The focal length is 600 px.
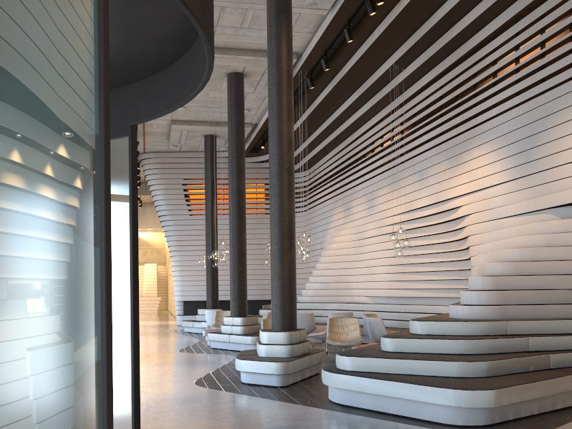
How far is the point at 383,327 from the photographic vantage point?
1077 cm

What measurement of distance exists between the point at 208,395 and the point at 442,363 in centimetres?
289

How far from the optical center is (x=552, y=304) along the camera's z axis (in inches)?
305

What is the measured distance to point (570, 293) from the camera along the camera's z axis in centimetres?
740

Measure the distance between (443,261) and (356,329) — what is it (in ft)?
9.23

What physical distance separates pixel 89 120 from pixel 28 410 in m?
0.88

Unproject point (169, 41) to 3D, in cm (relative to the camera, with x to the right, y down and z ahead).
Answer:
(-65, -96, 346)

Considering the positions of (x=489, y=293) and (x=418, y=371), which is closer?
(x=418, y=371)

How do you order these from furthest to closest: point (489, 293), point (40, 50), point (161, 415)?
1. point (489, 293)
2. point (161, 415)
3. point (40, 50)

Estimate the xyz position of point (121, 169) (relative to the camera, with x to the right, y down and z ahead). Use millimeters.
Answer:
(-1136, -306, 4173)

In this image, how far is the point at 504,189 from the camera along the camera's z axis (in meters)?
9.31

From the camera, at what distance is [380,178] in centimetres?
1418

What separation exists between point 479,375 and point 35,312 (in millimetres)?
5366

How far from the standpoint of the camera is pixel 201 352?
1234 centimetres

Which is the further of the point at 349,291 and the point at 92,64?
the point at 349,291

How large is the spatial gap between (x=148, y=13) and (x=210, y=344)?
11.3 m

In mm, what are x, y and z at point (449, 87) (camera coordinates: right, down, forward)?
(2953, -2271, 11226)

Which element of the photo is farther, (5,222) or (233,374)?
(233,374)

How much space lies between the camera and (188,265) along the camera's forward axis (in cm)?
2131

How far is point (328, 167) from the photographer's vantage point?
61.0 ft

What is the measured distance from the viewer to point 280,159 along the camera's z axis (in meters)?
8.75

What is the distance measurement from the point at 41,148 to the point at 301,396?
602 centimetres

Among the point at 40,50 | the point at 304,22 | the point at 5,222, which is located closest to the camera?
the point at 5,222
